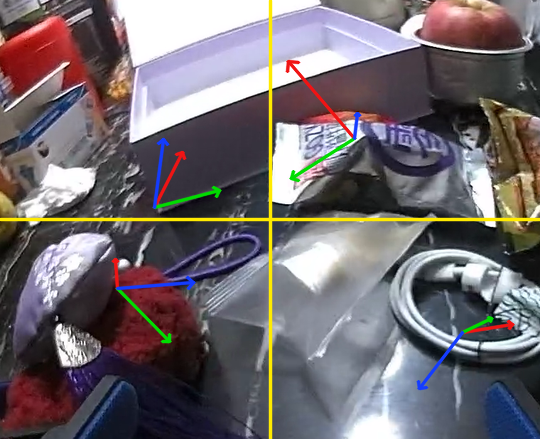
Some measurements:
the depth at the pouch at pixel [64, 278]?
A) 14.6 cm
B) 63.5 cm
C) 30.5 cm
A)
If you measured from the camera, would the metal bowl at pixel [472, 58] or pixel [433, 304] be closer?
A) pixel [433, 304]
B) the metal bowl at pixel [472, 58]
A)
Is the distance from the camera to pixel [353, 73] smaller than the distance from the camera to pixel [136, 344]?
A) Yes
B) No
B)
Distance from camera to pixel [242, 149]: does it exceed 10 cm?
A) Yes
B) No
A)
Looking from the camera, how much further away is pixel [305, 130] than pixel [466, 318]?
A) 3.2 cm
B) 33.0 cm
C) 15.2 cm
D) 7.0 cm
D)
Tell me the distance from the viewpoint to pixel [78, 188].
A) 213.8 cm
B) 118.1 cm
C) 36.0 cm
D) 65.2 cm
C)
